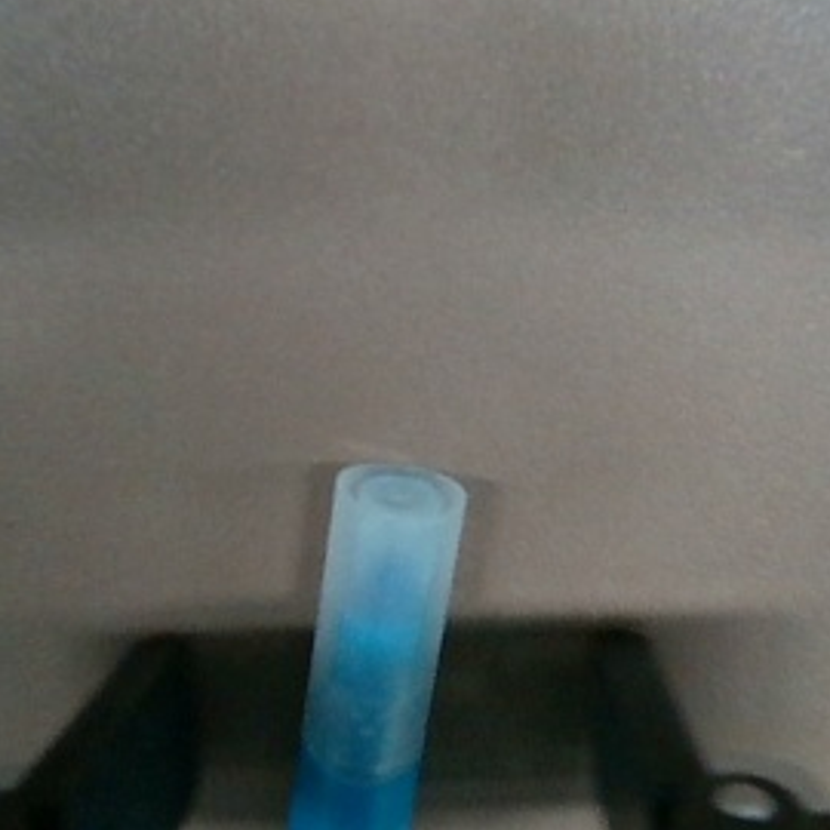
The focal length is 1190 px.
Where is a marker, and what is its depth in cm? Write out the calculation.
Position in the image: (370, 739)
Opposite edges: (302, 719), (426, 739)
Apparent size = √((426 − 302)² + (739 − 719)²) = 126 px
Real size ≈ 1.5 cm
Distance from the camera = focal length × real size ÷ apparent size = 1190 × 1.5 ÷ 126 = 14.2 cm
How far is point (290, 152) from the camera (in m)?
0.135
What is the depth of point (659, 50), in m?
0.133
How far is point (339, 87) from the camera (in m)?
0.134
